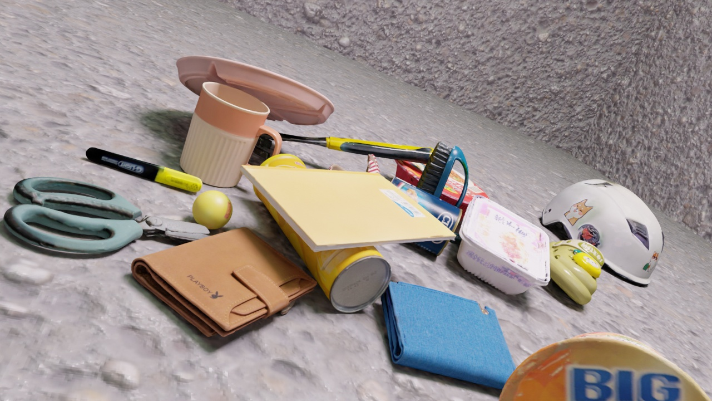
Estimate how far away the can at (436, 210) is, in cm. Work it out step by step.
Edges: (391, 182), (461, 216)
Physical span parallel to the image plane ≈ 11.1 cm
Span in the image = √((461 - 391)² + (216 - 182)²) = 78 px
Focal length ≈ 510 px
Distance = focal length × physical span / span in the image = 510 × 11.1 / 78 = 72.6 cm
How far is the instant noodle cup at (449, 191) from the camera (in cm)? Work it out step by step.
Edges: (396, 160), (469, 202)
Physical span parallel to the image plane ≈ 15.2 cm
Span in the image = √((469 - 396)² + (202 - 160)²) = 84 px
Distance = focal length × physical span / span in the image = 510 × 15.2 / 84 = 92.3 cm
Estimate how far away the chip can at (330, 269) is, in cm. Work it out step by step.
Edges: (266, 159), (374, 302)
Physical span parallel to the image plane ≈ 19.8 cm
Span in the image = √((374 - 266)² + (302 - 159)²) = 179 px
Distance = focal length × physical span / span in the image = 510 × 19.8 / 179 = 56.4 cm
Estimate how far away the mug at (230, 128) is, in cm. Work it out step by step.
Edges: (248, 93), (218, 187)
Physical span parallel to the image plane ≈ 12.3 cm
Span in the image = √((248 - 218)² + (187 - 93)²) = 99 px
Distance = focal length × physical span / span in the image = 510 × 12.3 / 99 = 63.4 cm
